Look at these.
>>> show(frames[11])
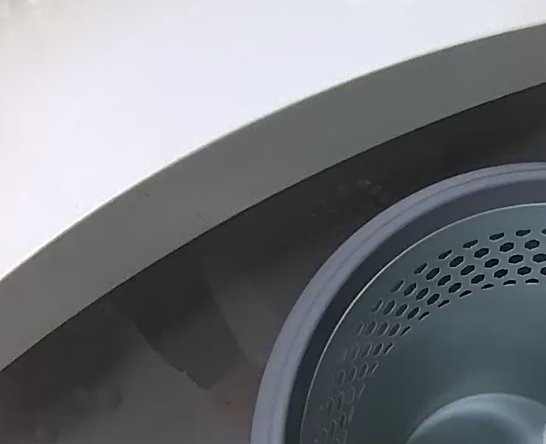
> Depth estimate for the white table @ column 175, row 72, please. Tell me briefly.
The camera is 18.5 cm from the white table @ column 175, row 72.
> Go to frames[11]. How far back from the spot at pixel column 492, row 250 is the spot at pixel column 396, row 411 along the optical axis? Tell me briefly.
By about 7.0 cm.
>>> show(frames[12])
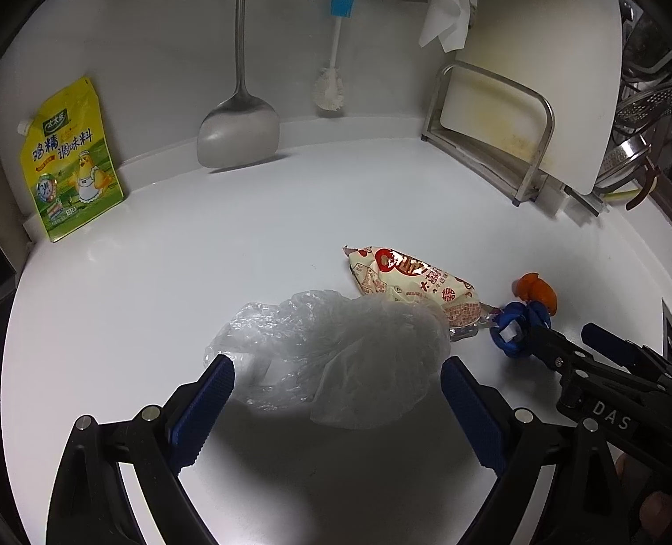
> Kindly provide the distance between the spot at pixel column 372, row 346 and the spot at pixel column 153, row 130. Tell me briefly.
Around 33.3 cm.
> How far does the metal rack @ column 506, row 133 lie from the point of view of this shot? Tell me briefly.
It's 29.7 cm away.
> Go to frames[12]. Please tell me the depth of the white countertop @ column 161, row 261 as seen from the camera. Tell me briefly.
It's 19.3 cm away.
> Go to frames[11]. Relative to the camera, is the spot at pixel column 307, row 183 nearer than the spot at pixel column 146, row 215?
no
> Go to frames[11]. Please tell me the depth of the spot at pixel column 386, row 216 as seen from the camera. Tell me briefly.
It's about 20.2 cm away.
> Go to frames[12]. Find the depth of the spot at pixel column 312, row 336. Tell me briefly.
Approximately 16.4 cm.
